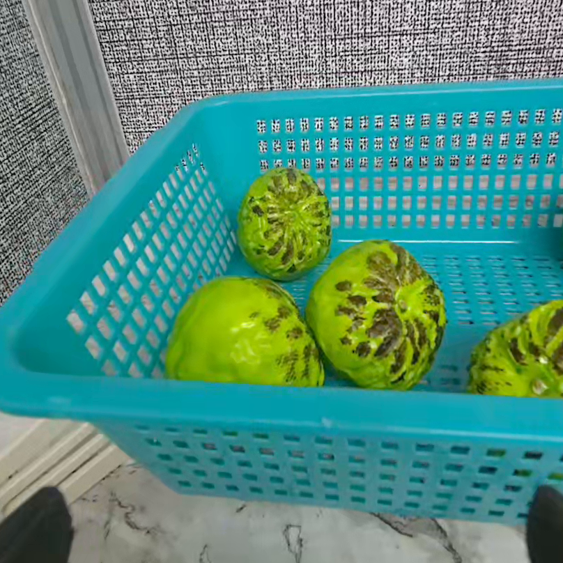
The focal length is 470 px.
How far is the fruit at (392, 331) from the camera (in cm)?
21.4
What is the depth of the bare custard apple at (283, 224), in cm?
30.3
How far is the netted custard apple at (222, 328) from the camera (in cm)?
21.1
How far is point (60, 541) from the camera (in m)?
0.092
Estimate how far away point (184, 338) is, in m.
0.204
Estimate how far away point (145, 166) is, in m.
0.252
